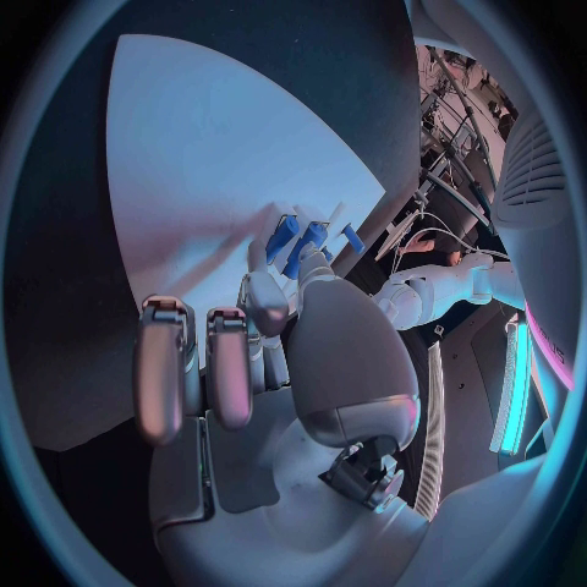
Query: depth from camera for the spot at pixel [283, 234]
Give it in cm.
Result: Looks like 13.1 cm.
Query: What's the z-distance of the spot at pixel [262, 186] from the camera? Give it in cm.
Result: I'd say 11.0 cm.
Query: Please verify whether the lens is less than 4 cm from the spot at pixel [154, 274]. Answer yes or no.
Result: No
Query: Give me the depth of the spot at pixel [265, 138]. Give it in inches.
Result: Estimated at 3.3 in.
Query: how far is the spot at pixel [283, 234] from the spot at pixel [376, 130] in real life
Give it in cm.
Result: That's roughly 14.7 cm.
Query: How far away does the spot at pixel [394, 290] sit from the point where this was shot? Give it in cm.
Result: Roughly 34.7 cm.
